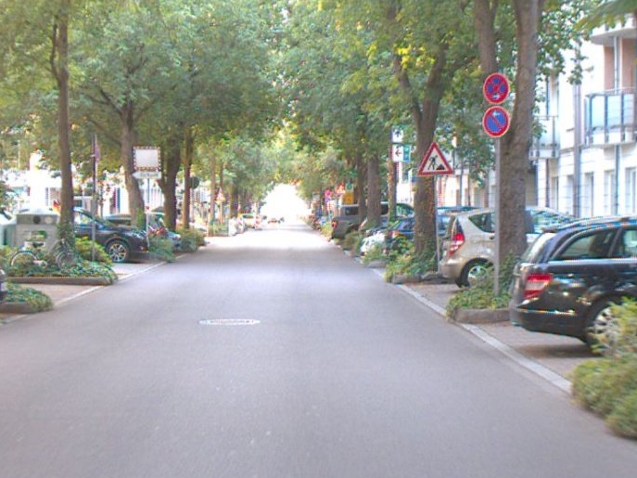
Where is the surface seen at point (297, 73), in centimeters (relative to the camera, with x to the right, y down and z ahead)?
(-67, -486, 4617)

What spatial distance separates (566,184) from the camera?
4929 cm

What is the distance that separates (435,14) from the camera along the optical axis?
1283 inches

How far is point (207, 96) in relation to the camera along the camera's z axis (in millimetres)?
59564

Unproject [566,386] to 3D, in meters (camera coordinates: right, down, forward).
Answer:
(2.24, 1.27, 13.51)

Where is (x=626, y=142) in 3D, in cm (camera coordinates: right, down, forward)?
(812, -244, 3947)

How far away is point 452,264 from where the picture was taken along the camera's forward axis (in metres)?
29.2

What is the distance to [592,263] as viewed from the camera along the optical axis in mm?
16194

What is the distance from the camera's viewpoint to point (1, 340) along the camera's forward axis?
62.5ft

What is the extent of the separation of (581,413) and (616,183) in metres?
30.5

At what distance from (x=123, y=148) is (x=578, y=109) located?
15.4 metres

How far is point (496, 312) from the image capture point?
20933 mm

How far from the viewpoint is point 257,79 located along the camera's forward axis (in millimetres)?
51254

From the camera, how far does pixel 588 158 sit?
45.8m

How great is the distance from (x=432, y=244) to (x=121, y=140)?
23.4m
